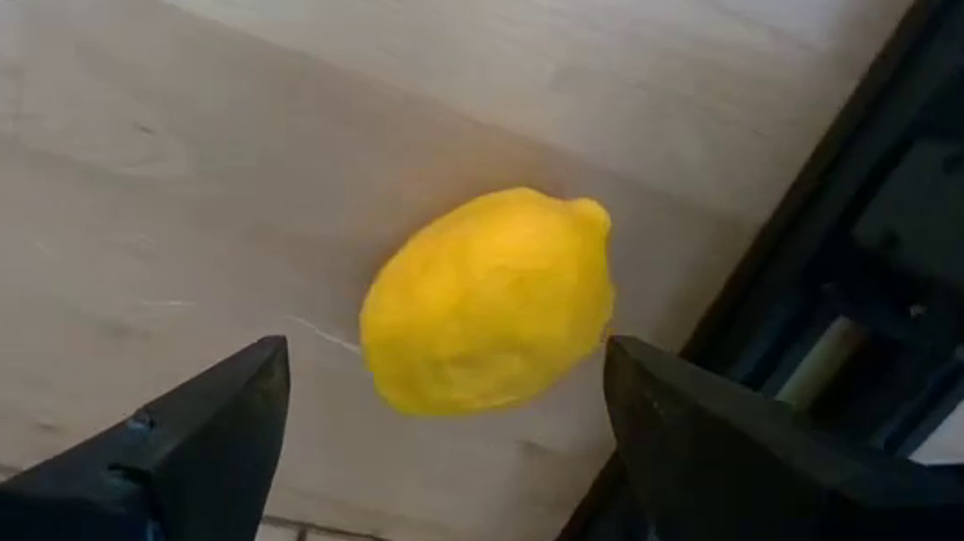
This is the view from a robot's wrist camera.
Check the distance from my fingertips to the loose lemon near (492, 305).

2.2 cm

